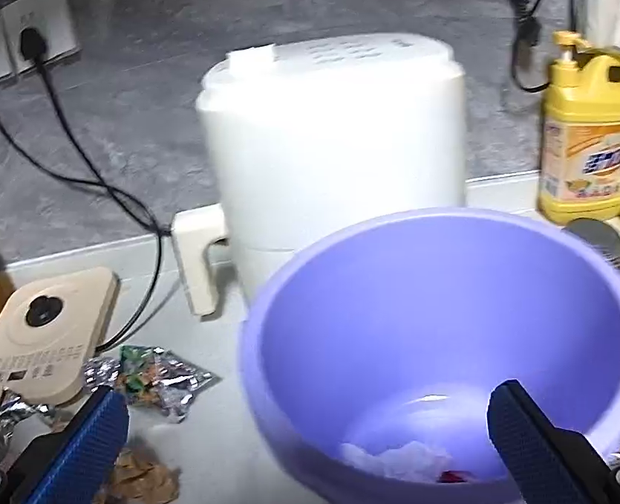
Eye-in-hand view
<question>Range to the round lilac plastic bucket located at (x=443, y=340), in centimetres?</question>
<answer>Approximately 31.0 cm.</answer>
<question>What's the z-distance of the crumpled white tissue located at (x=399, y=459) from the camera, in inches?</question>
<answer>Approximately 11.6 in.</answer>
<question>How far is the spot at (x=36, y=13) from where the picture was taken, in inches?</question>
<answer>Approximately 15.5 in.</answer>
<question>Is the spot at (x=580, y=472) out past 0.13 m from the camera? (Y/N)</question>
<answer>N.</answer>
